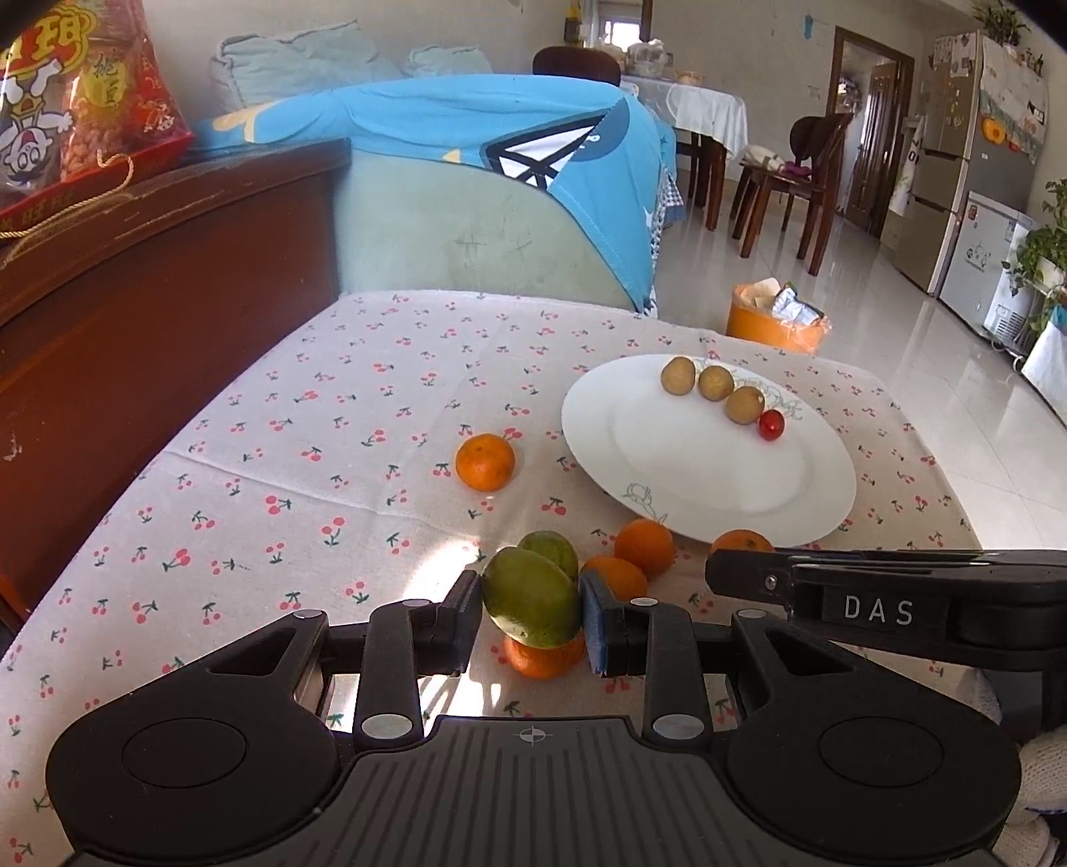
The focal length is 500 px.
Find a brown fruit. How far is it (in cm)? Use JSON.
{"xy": [746, 401], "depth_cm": 32.4}
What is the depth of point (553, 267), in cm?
44.6
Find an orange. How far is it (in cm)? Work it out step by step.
Location: (487, 455)
Opposite edges: (460, 448), (511, 476)
Size in the image = sqrt((511 - 460)^2 + (476 - 448)^2) = 58 px
Actual size: about 3.2 cm
Distance = focal length * actual size / size in the image = 500 * 3.2 / 58 = 27.6 cm
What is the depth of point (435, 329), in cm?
42.9
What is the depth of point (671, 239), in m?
2.033
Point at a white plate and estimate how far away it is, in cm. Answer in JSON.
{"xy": [672, 459], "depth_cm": 30.4}
